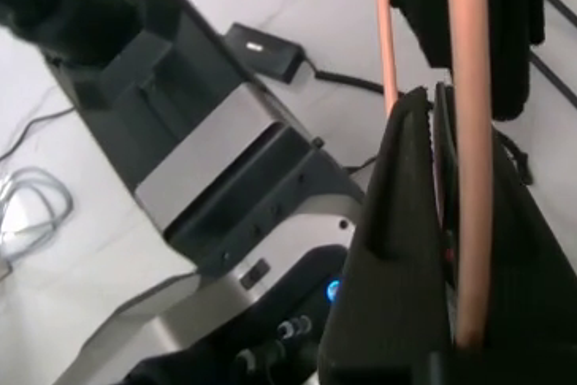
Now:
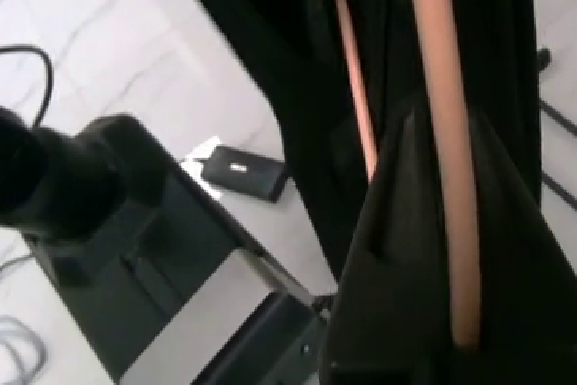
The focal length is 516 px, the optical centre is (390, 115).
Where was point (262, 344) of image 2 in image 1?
[263, 169]
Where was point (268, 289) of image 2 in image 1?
[271, 119]
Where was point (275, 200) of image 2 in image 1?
[288, 81]
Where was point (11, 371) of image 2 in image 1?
[43, 214]
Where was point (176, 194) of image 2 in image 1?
[189, 31]
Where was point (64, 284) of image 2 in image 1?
[85, 108]
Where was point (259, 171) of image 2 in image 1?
[274, 52]
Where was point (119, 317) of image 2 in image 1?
[134, 138]
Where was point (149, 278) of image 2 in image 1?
[162, 105]
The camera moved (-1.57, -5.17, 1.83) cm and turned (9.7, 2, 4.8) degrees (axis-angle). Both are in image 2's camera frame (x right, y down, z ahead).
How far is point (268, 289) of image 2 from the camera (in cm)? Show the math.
Same point in image 1: (271, 119)
Lens distortion: small
With the camera's turn undone = (271, 119) rotated by (-9.7, -2, -4.8) degrees = (254, 219)
Parallax in y = 219 − 289 = -70 px
Pixels from centre = 219 − 115 = 104 px
Depth = (focal length × move down − pixels from centre × move ahead) / parallax = (516 × (-5.17) − 104 × 1.83) / (-70) = (-2667.72 − 190.32) / (-70) = -2858.04 / (-70) = 40.8 cm
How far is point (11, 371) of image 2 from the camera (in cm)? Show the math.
Same point in image 1: (43, 214)
Lens distortion: too large to triangulate
Estimated depth ≈ 111.6 cm
